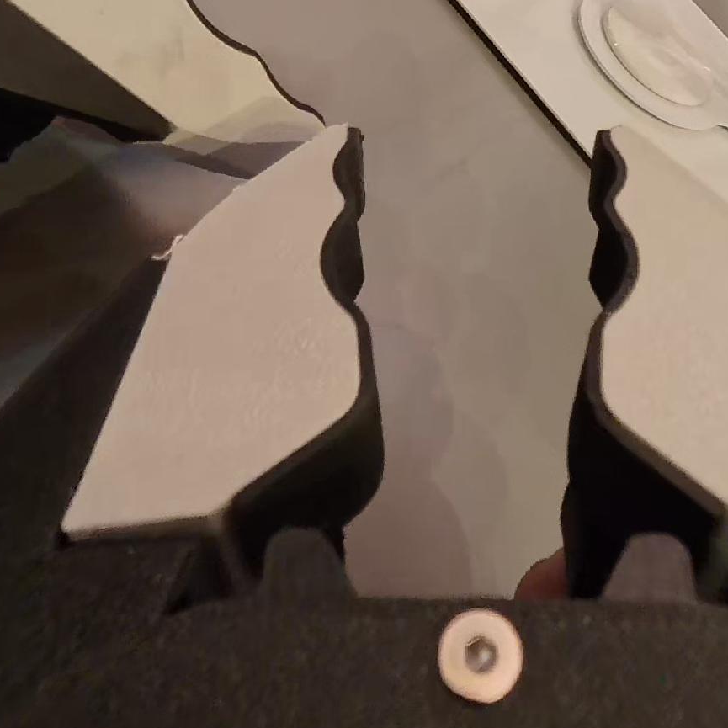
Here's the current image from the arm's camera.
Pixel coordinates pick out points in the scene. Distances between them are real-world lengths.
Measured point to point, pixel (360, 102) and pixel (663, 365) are 16 centimeters apart.
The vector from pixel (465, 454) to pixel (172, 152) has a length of 11 centimeters.
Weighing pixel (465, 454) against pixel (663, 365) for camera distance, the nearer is pixel (663, 365).
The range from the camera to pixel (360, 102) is 21 centimeters.
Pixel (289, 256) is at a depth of 9 centimeters.
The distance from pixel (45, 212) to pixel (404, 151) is 10 centimeters.
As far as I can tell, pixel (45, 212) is 17 centimeters from the camera.
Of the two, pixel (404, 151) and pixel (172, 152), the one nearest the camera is pixel (172, 152).
